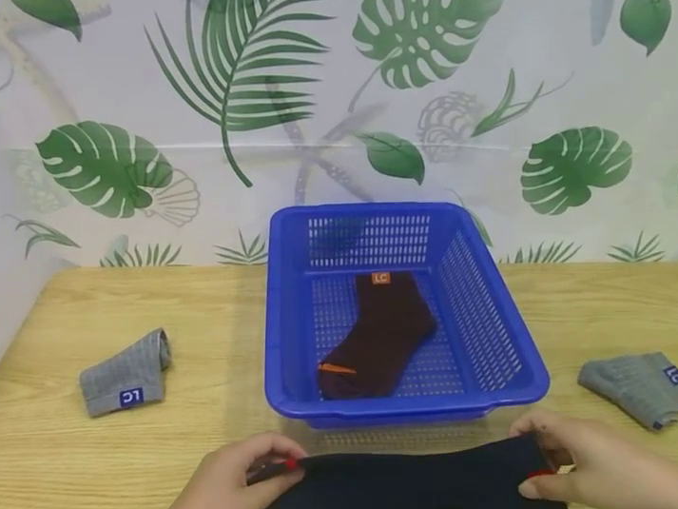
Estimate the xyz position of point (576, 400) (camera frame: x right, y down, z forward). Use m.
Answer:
(0.276, 0.188, 0.549)

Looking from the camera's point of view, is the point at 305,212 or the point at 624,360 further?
the point at 305,212

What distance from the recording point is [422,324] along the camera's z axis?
2.073 ft

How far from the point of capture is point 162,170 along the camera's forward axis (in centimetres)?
62.2

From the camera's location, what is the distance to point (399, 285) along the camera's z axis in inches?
26.61

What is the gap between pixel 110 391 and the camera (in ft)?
1.75

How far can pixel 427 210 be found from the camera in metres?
0.69

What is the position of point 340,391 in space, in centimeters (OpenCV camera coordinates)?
(0.2, 16.7, 53.2)

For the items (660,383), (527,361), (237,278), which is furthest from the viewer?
(237,278)

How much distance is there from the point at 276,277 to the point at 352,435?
212 mm

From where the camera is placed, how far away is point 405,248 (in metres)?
0.71

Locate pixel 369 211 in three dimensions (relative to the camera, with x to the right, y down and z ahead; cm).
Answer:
(4.4, -6.5, 68.8)

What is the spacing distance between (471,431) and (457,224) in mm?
303

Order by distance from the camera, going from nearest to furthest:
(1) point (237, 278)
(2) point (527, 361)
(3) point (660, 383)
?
(2) point (527, 361) → (3) point (660, 383) → (1) point (237, 278)

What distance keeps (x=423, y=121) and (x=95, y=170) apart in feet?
1.32

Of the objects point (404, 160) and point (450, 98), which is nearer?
point (450, 98)

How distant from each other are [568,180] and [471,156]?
0.459 feet

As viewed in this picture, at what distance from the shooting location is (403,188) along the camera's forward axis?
0.67 m

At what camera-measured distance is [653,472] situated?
29.2 centimetres

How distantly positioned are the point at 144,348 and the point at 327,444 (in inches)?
9.42

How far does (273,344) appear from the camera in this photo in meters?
0.48

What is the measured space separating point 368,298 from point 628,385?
1.073 feet
